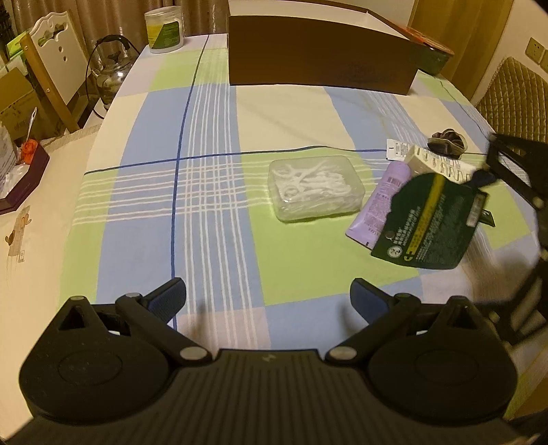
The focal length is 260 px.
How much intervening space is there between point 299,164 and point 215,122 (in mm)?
138

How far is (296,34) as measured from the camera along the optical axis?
0.974ft

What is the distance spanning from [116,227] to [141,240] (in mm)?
35

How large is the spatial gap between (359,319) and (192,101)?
34.7 cm

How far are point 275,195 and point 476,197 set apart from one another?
18.9 cm

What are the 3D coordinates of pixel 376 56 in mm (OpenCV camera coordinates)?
(178, -268, 334)

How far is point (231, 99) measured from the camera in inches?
13.40

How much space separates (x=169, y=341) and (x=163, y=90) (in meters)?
0.401

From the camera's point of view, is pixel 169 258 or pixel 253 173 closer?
pixel 169 258

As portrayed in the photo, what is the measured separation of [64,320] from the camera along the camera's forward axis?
6.3cm

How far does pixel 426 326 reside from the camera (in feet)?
0.249

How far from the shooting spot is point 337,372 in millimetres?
52

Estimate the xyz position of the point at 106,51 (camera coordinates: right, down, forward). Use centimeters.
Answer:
(-63.6, -65.1, 68.0)

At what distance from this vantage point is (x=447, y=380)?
41 mm

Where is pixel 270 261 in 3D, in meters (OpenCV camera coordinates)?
(0.001, 0.036, 0.214)

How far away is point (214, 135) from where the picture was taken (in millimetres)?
296

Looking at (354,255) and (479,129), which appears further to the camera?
(479,129)

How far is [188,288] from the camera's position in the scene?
195 millimetres

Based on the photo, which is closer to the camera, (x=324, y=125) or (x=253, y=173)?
(x=253, y=173)

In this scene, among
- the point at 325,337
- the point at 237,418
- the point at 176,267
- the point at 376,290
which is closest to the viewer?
the point at 237,418

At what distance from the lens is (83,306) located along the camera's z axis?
0.073 metres

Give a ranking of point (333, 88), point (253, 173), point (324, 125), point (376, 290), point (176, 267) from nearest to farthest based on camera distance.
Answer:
point (376, 290) → point (176, 267) → point (253, 173) → point (324, 125) → point (333, 88)

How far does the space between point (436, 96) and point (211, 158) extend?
20.04 inches
